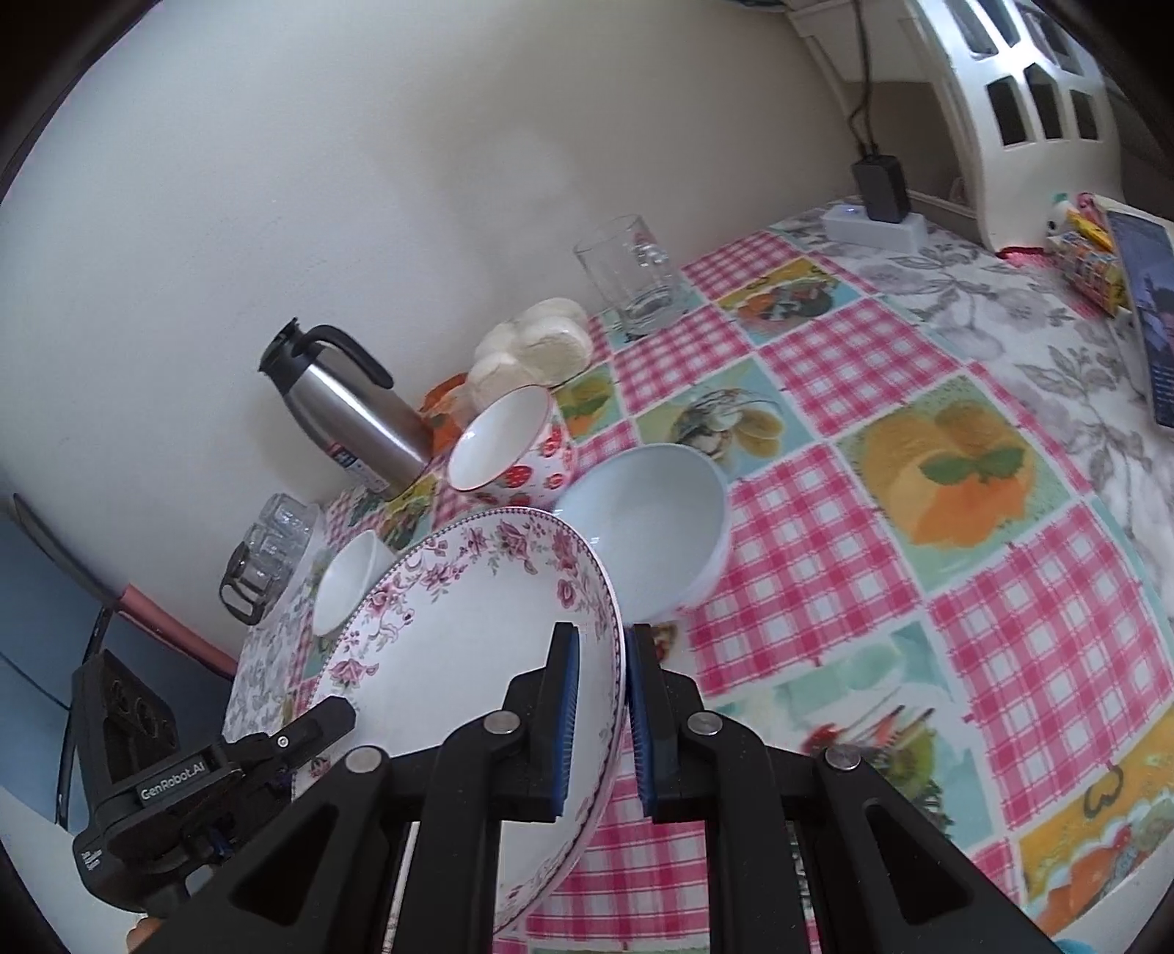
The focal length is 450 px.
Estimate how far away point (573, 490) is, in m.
0.279
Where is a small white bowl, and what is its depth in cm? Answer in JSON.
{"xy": [345, 580], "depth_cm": 43.4}
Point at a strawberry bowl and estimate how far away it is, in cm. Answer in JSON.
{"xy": [506, 440], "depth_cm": 41.5}
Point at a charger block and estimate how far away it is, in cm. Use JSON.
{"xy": [880, 191], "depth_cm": 27.6}
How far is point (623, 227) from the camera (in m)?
0.409
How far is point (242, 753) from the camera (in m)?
0.126
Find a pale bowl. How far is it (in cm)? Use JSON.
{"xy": [646, 521], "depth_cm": 27.1}
